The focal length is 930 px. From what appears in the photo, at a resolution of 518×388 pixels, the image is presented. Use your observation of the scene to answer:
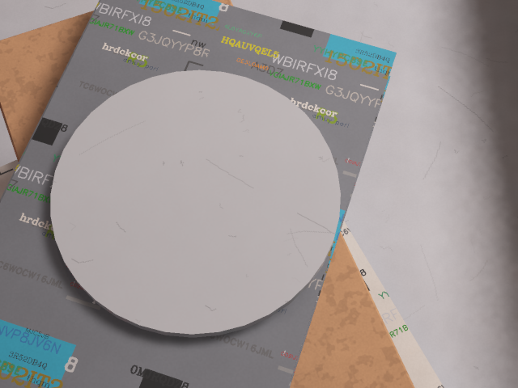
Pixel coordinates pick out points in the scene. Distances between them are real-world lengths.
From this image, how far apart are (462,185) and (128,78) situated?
0.201 metres

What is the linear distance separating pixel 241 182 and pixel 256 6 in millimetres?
217

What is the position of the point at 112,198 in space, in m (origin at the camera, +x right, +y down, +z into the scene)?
(-0.051, 0.002, 0.325)

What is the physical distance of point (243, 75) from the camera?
0.351m

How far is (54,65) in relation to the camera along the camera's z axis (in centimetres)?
37.3

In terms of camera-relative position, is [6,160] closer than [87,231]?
No

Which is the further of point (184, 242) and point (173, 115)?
point (173, 115)

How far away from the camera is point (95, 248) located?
12.48 inches

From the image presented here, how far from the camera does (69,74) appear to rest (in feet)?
1.150

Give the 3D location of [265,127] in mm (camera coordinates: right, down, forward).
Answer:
(2, -24, 337)

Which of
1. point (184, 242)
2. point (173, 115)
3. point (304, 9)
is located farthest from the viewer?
point (304, 9)

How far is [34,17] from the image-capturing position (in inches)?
20.29

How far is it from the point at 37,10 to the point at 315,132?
0.244 metres

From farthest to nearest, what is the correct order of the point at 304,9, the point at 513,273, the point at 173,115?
the point at 304,9, the point at 513,273, the point at 173,115

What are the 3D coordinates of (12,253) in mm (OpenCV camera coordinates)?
(-85, 20, 320)

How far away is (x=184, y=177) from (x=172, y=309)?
0.049 meters

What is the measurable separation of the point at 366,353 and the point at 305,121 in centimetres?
8.6

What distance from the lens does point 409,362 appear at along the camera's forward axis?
0.421 metres

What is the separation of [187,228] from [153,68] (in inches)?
2.71

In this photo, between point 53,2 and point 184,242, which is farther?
point 53,2

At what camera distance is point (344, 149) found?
338 millimetres

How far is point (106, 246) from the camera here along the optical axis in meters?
0.317

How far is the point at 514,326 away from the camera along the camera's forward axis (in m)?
0.444
